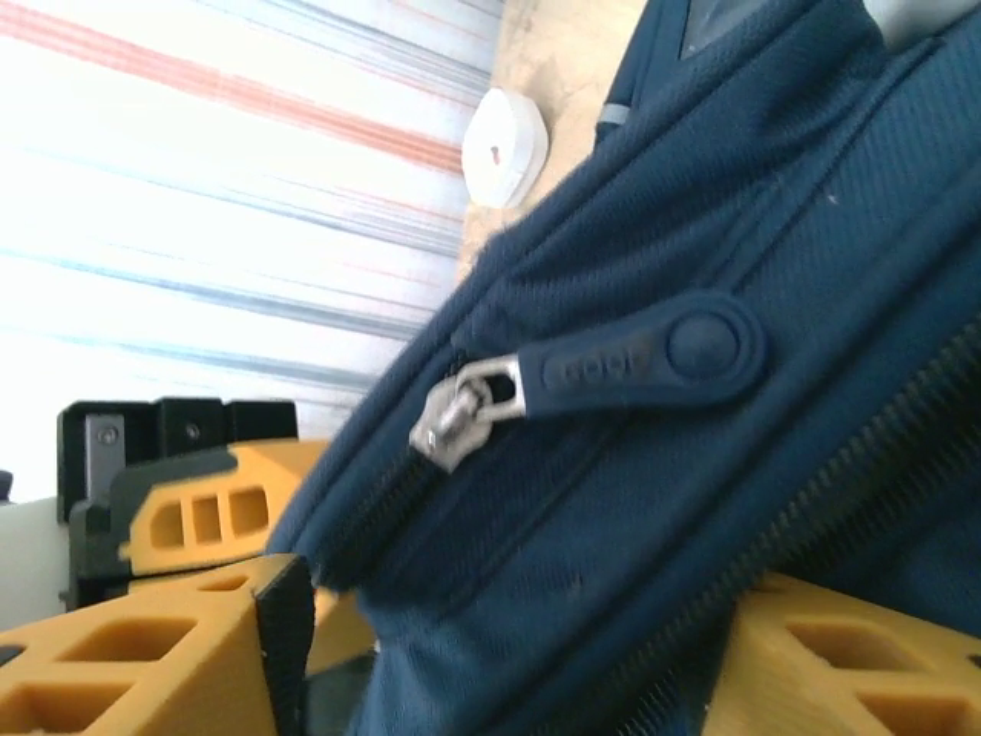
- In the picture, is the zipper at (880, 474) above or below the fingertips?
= above
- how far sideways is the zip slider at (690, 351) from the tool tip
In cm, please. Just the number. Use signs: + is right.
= 2.5
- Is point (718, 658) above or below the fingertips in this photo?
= below
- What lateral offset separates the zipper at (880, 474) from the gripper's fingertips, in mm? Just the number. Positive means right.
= 46
